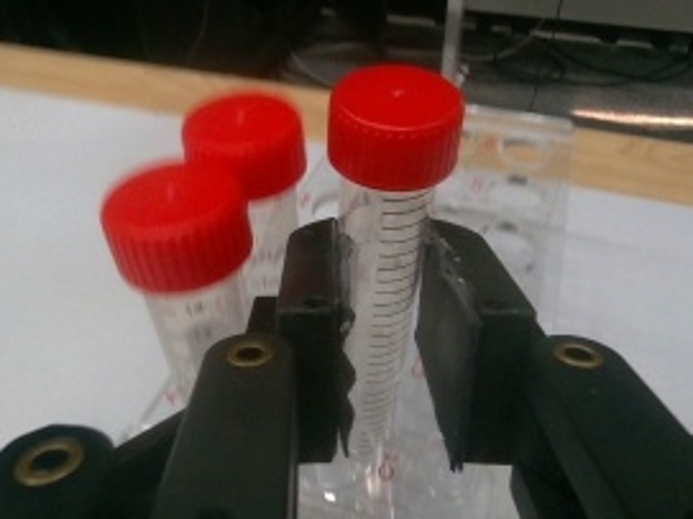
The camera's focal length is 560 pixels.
Taking depth into account, what's the distance between the graduated tube at pixel (395, 126) and the surface at (584, 52) (cm)? Leave out the unit.
202.5
Find the distance between the surface at (226, 164) and the surface at (691, 356). In cm, please. Leave out the unit.
20.0
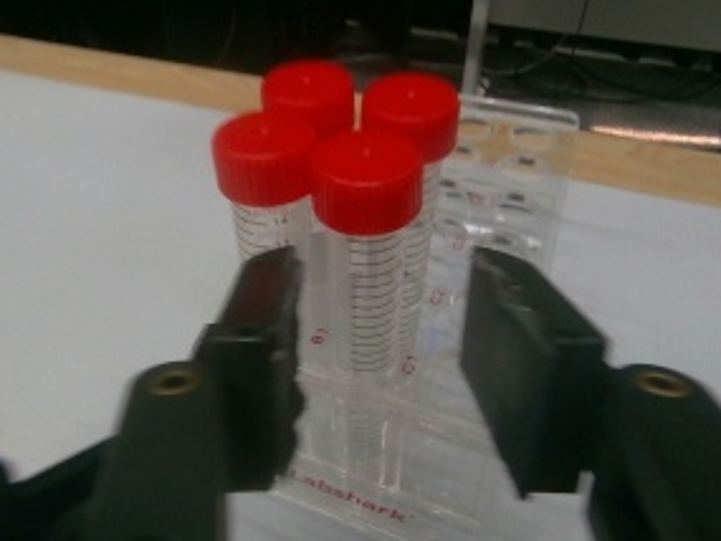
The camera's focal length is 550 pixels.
Taking depth into account, what's the distance between the surface at (578, 89) and the surface at (335, 34) (cm)? Leave out the unit.
86.1
Find the distance between the surface at (244, 36) and the surface at (6, 314). In cm, please. Leave out the unit.
143.6
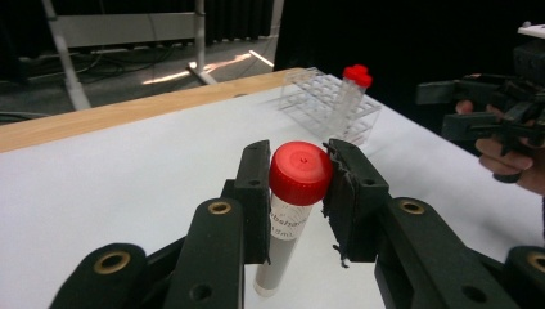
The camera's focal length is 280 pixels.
Taking depth into account, what's the distance between the surface at (163, 148) and the red cap at pixel (300, 173) (cm)? Leave out the unit.
35.7
Find the distance between the surface at (45, 77) and the surface at (19, 243). In cm, please. Leave out the unit.
180.3
